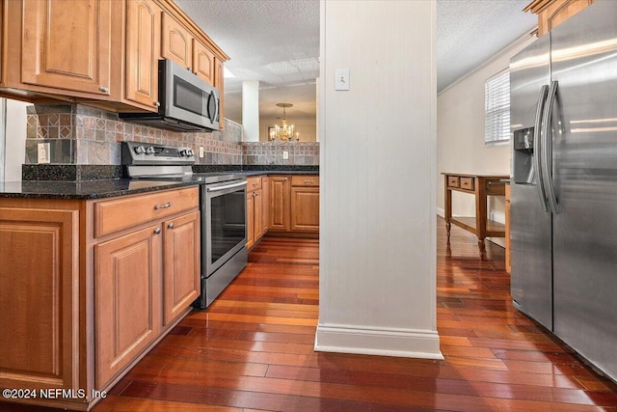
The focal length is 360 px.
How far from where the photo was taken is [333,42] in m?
1.78

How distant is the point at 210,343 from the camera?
1.92m

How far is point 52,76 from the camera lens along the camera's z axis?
1737 mm

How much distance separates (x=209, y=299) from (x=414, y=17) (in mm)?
2048

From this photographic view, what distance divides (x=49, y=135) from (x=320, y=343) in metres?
1.89

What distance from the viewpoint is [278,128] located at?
8.42 m

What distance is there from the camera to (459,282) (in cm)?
293

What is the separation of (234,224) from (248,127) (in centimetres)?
286

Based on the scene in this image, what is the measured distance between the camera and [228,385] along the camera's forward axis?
155cm

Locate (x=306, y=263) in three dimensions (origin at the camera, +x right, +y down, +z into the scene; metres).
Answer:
(-0.02, 0.57, 3.56)

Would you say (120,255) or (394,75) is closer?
(120,255)

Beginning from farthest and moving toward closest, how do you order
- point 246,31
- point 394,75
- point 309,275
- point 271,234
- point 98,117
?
point 271,234 → point 246,31 → point 309,275 → point 98,117 → point 394,75

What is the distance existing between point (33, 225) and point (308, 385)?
1.24 m

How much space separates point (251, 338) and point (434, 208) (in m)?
1.19

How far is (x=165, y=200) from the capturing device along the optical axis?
183 centimetres

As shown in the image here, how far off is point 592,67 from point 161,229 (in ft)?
7.05

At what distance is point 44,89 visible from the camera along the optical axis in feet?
5.67

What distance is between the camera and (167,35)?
253 cm

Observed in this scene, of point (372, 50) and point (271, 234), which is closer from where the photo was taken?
point (372, 50)

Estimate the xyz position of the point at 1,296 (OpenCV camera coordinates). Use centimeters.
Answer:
(-114, 34, 133)

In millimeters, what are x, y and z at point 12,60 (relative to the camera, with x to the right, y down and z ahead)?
(-1345, -660, 1636)

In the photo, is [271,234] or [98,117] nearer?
[98,117]

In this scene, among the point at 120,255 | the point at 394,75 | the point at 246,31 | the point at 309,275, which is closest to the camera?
the point at 120,255
